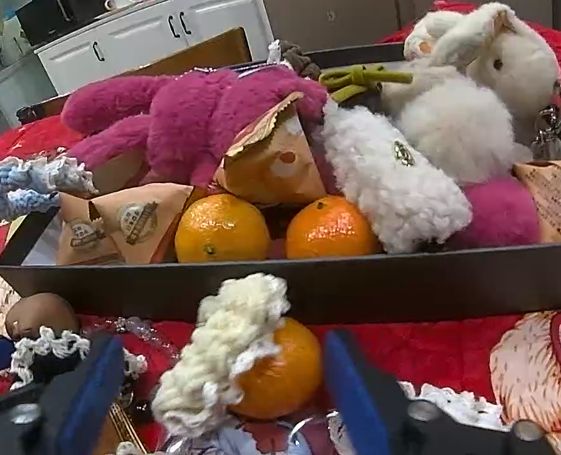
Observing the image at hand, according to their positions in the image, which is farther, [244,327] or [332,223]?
[332,223]

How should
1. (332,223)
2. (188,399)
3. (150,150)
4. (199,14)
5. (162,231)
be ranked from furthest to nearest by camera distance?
(199,14) > (150,150) > (162,231) > (332,223) > (188,399)

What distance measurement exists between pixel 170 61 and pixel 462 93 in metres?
0.531

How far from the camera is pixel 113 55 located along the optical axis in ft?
5.257

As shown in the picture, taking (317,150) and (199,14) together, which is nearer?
(317,150)

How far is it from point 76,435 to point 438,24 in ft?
0.789

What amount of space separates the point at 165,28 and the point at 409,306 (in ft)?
5.621

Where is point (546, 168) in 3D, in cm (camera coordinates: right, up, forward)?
(10.5, 2.3, 12.3)

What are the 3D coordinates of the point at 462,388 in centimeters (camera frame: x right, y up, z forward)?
(6.7, -5.6, 11.9)

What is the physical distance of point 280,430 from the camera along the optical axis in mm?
120

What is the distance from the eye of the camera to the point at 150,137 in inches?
7.62

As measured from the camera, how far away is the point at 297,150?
0.155m

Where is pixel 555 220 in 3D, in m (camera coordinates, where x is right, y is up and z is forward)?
(0.103, 0.003, 0.117)

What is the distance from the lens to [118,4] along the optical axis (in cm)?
151.5

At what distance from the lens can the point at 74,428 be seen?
0.066m

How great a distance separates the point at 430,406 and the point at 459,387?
5.4cm

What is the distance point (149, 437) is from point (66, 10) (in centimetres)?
199.0

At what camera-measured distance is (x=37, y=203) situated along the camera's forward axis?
175mm

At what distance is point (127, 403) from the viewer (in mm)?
137

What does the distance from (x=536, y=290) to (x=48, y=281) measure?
21.6 cm

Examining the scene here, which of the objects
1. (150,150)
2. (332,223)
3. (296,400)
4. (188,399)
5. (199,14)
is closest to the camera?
(188,399)

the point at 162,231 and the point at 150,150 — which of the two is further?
the point at 150,150

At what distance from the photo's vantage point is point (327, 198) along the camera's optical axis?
14.9cm
